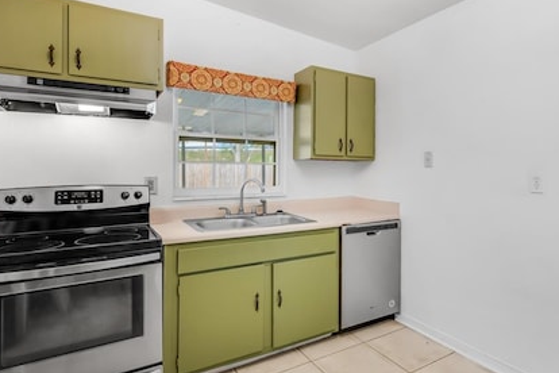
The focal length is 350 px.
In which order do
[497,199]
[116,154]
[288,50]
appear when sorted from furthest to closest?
[288,50] → [116,154] → [497,199]

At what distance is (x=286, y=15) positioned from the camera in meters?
2.92

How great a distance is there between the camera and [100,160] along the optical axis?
253 cm

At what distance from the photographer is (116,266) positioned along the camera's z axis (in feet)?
6.36

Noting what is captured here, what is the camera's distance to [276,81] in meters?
3.00

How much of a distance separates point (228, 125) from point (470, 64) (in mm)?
1988

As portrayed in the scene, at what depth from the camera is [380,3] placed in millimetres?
2542

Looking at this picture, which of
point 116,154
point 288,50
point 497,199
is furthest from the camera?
point 288,50

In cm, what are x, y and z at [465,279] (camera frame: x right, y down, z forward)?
(137, 68, 243)

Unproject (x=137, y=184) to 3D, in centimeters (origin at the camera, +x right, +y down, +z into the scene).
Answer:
(-96, -3, 259)

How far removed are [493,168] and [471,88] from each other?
607mm

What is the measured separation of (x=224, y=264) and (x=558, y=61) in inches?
93.5

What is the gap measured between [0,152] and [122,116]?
0.67 meters

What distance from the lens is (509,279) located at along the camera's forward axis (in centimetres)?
212

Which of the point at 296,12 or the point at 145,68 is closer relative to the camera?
the point at 145,68

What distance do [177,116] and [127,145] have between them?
16.4 inches

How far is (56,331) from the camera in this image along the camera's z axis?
73.3 inches

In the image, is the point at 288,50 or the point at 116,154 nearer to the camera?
the point at 116,154

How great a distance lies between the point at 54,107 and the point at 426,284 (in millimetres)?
2886

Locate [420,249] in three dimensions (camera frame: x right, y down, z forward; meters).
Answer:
(1.19, 0.52, 2.80)

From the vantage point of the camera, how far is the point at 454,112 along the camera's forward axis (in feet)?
8.11

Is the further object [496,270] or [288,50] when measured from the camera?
[288,50]

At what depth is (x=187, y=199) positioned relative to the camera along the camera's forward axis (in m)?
2.82
